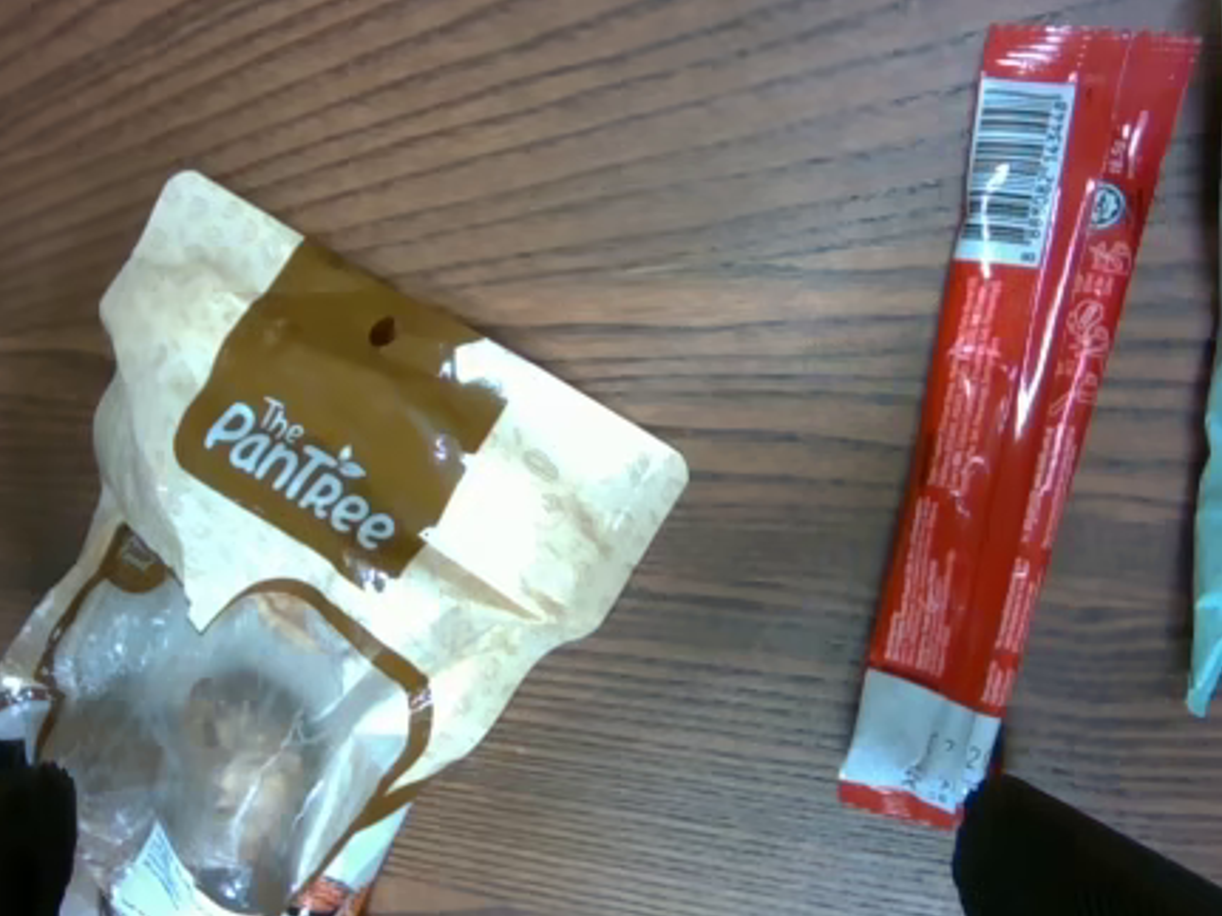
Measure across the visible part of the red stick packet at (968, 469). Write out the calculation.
Real span ≈ 15.5 cm
Endpoints: (870, 810), (1097, 28)
Span in pixels = √((1097 − 870)² + (810 − 28)²) = 814 px
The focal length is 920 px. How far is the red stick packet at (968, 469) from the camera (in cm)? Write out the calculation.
Distance from the camera = focal length × real span / span in pixels = 920 × 15.5 / 814 = 17.5 cm
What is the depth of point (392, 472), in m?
0.212
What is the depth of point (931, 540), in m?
0.180
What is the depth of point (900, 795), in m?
0.185
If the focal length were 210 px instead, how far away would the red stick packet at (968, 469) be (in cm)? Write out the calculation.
Distance from the camera = focal length × real span / span in pixels = 210 × 15.5 / 814 = 4.0 cm
